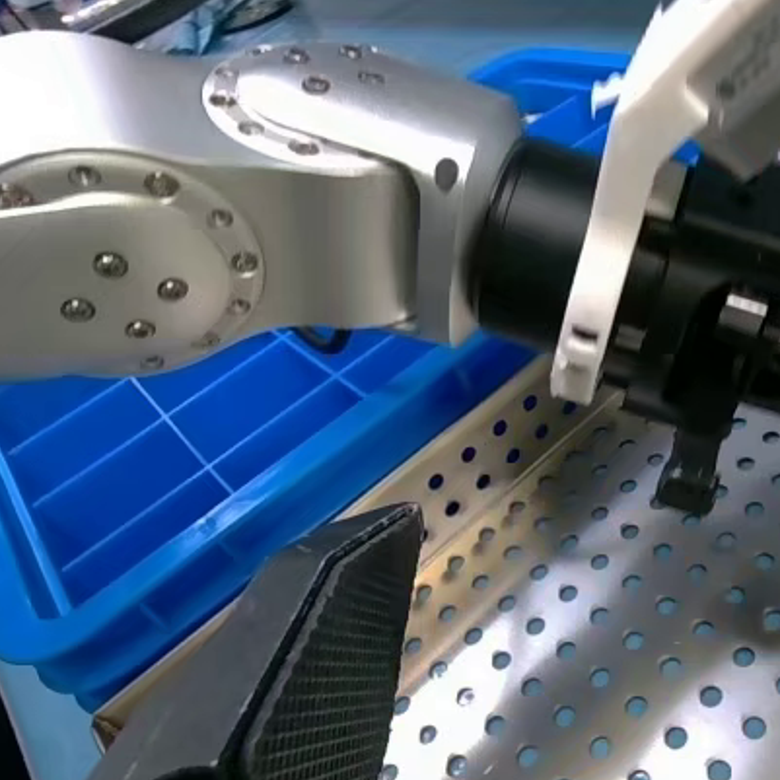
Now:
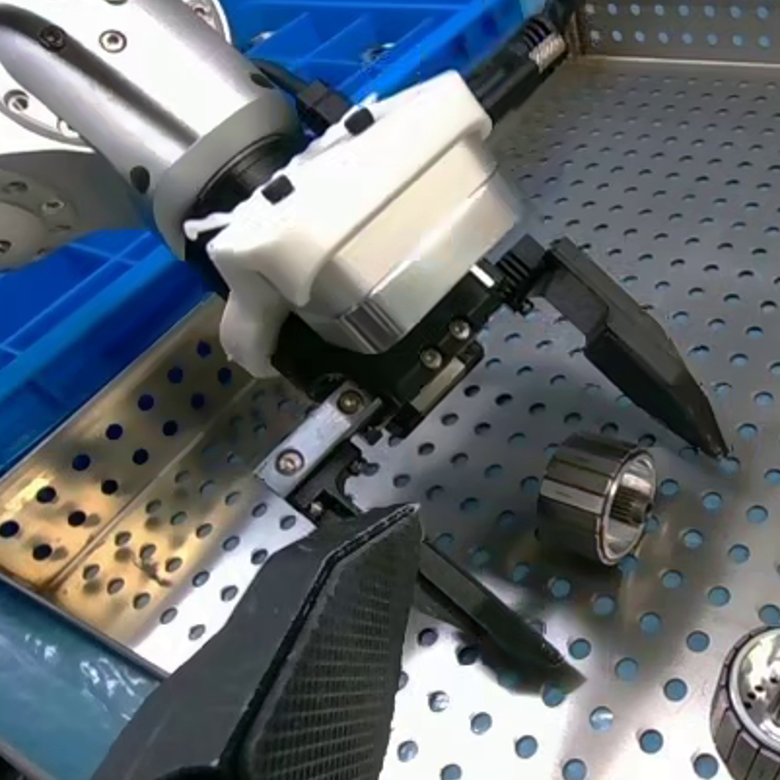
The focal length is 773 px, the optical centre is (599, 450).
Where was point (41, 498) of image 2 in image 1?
hidden
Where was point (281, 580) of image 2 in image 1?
on the gripper
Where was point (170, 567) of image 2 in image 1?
out of view
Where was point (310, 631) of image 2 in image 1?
on the gripper
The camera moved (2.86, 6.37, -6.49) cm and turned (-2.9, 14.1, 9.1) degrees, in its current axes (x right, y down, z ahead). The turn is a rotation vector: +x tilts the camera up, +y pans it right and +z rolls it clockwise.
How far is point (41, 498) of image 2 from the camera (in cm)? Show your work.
Match in image 1: hidden, so can't triangulate
Estimated depth ≈ 26.2 cm
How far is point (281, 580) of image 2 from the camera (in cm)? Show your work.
Match in image 1: it moves with the camera, so can't triangulate
Estimated depth ≈ 7.5 cm
